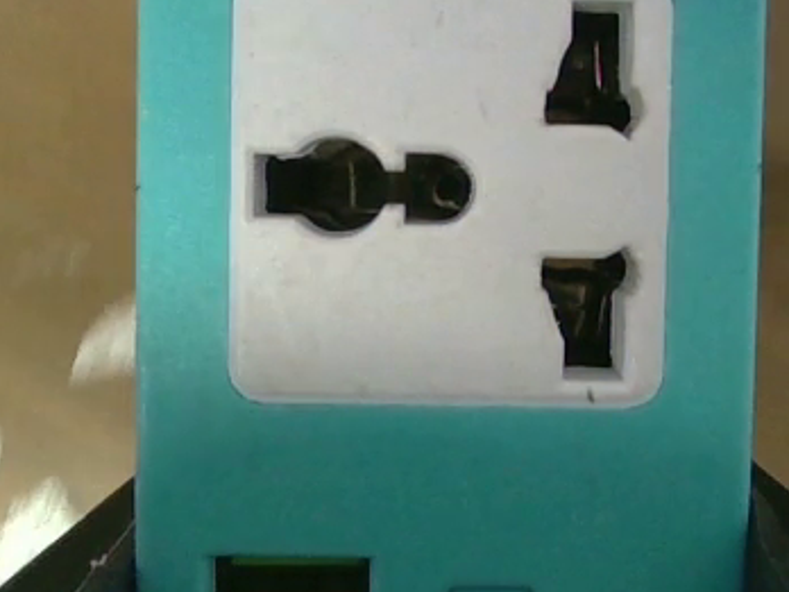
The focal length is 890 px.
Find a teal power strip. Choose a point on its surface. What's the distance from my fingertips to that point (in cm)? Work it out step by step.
Where the fingertips would meet: pixel (438, 503), depth ≈ 9.6 cm
Teal power strip: pixel (397, 545), depth ≈ 7.3 cm
Forward = object depth - fingertip depth = 7.3 - 9.6 = -2.3 cm
Right of the fingertips ≈ -0.3 cm
Down from the fingertips ≈ -0.4 cm
Distance = √(forward² + right² + down²) = √((-2.3)² + (-0.3)² + (-0.4)²) = 2.4 cm
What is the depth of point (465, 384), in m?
0.072
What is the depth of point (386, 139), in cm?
7.0
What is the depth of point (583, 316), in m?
0.074
